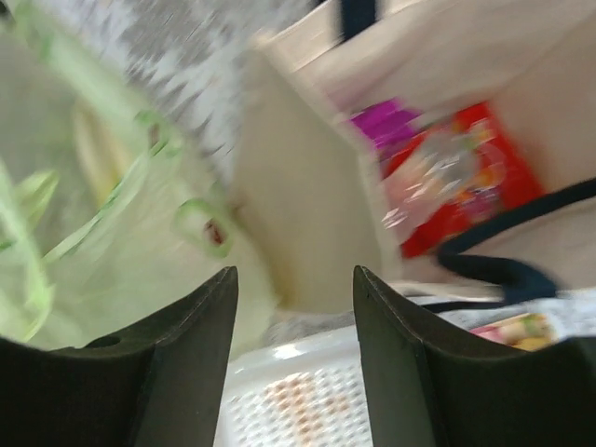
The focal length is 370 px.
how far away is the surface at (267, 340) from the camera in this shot About 357 millimeters.
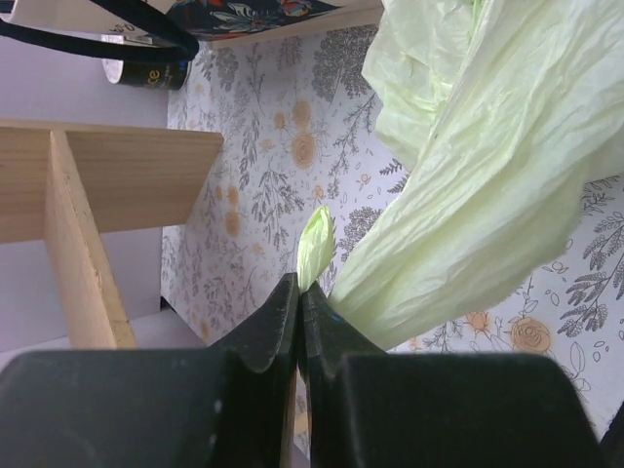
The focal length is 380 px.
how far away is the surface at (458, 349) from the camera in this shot About 320 millimeters.
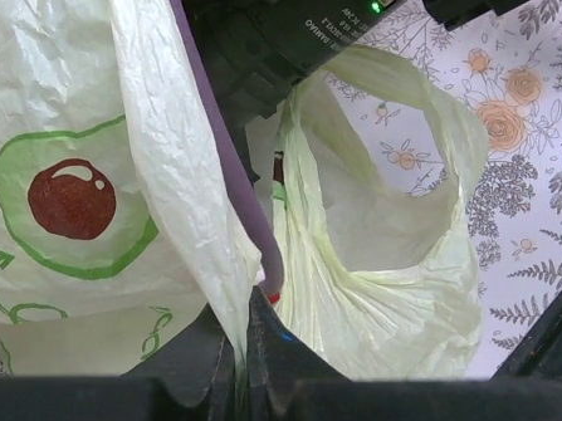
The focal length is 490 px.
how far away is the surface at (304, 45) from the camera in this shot About 204 millimeters.
